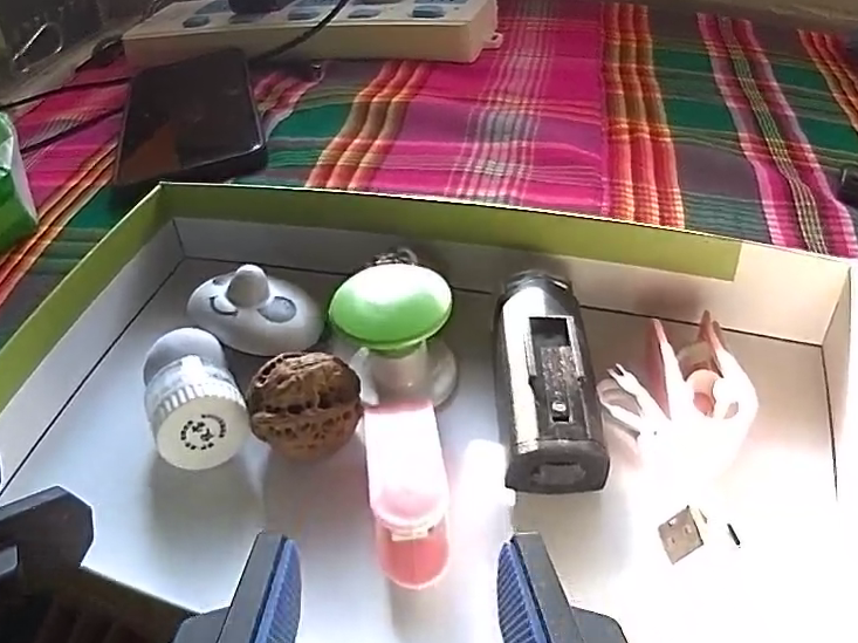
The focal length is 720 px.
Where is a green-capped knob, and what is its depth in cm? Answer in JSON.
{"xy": [393, 309], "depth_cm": 19.4}
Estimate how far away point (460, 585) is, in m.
0.169
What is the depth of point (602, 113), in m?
0.333
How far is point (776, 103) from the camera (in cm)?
33.6
